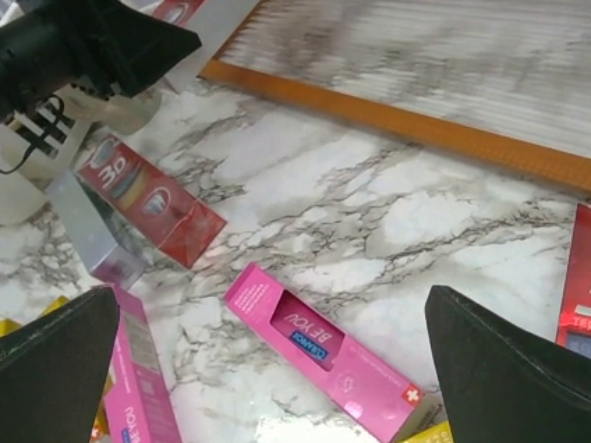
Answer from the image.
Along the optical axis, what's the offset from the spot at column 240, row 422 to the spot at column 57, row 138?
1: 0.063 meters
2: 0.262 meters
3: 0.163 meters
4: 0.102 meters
2
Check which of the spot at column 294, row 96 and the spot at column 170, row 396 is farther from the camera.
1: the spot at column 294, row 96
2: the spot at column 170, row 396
1
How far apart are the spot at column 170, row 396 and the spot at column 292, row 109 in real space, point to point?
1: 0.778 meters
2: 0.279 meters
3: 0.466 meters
2
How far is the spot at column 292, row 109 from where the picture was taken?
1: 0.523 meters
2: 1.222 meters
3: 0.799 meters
1
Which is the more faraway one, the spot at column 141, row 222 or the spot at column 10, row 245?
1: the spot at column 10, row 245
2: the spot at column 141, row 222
1
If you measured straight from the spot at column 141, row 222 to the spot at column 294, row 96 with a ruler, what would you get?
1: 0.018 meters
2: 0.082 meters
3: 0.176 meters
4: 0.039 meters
3
